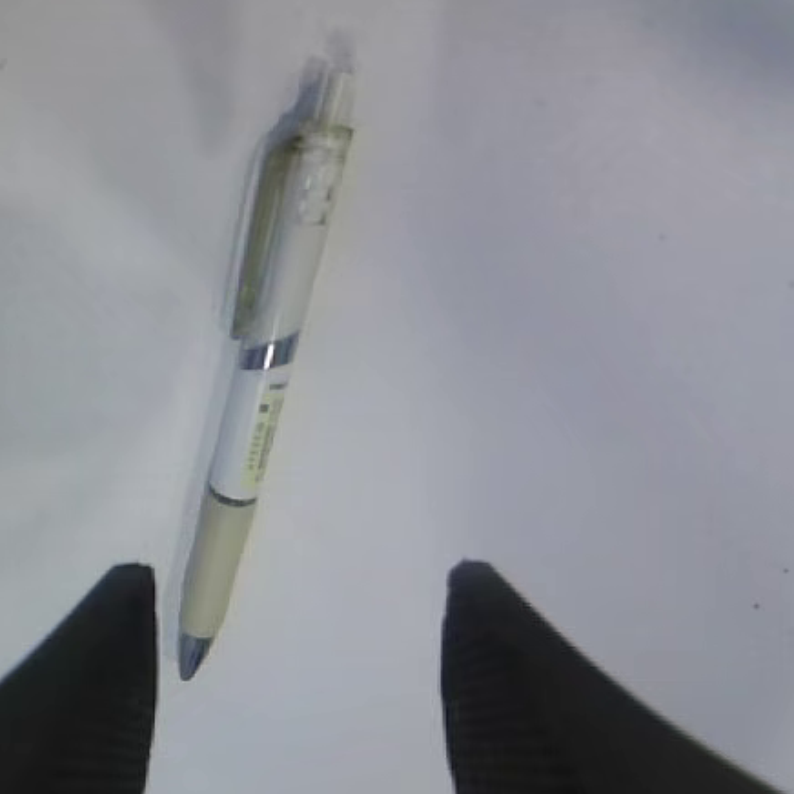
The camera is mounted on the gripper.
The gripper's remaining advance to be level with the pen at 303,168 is 76 millimetres.
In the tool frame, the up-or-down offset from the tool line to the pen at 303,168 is 51 millimetres up.
